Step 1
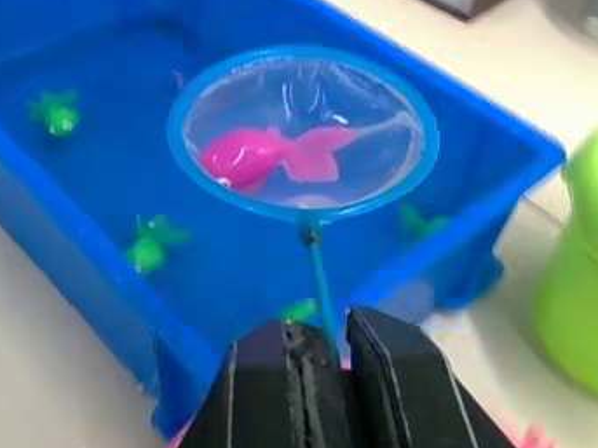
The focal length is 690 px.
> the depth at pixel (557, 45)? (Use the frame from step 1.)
51.9 centimeters
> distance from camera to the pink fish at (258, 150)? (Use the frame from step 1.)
19.4 centimeters
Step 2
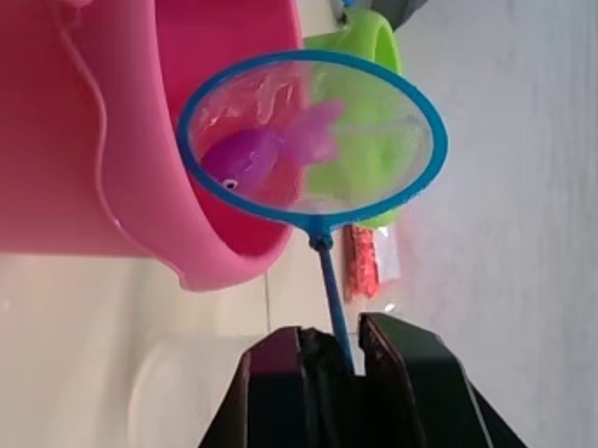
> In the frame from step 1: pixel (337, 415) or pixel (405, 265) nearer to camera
pixel (337, 415)
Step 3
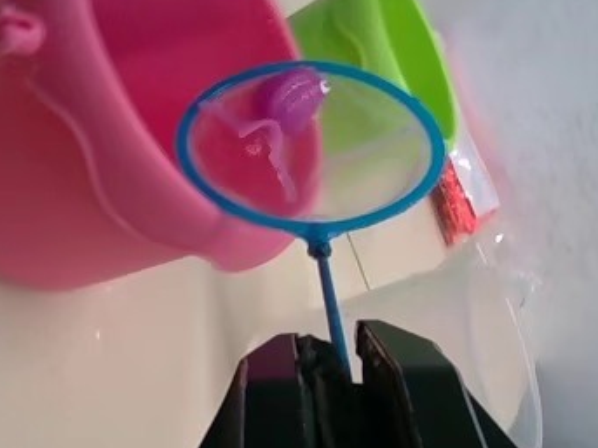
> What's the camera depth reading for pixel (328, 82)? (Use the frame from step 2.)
20.0 centimeters
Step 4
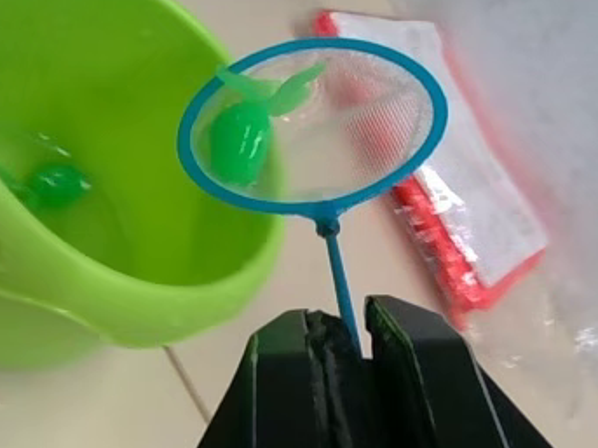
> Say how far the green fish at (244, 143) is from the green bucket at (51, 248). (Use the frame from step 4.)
6.0 centimeters
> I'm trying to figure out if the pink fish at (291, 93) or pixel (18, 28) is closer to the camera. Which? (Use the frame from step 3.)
pixel (18, 28)
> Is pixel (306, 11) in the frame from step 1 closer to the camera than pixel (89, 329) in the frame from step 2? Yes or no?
no
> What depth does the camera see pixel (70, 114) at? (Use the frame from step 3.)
16.6 centimeters
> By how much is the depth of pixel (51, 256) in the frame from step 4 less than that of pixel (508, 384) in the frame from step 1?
12.1 centimeters
